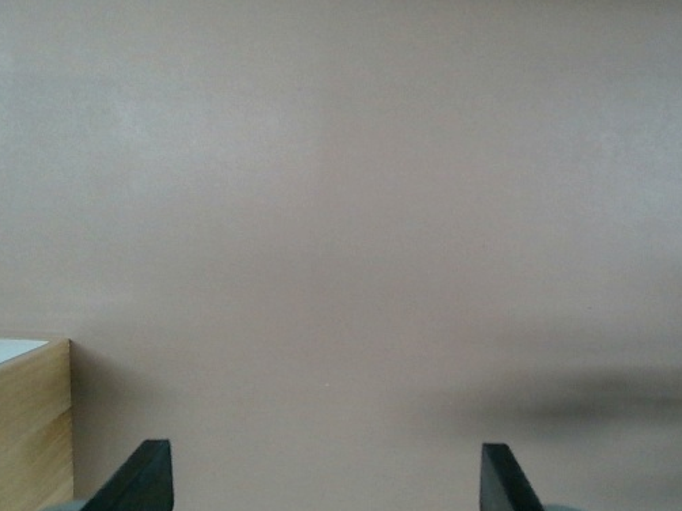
TCP to the box at <2, 431> along tool axis: 0.278 m
end effector lateral offset to the box at <2, 431>: 0.302 m to the left
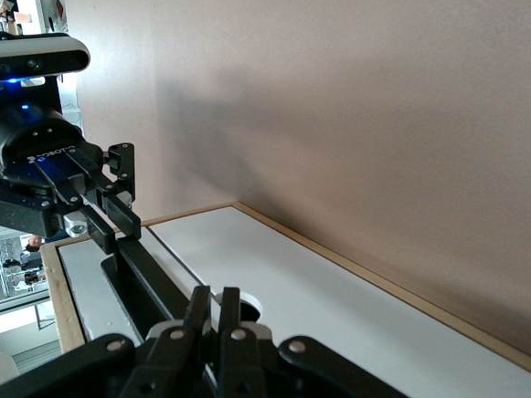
TCP to the handle at <143, 274> along tool axis: 0.045 m
end effector lateral offset to the handle at <143, 274>: 0.046 m to the left
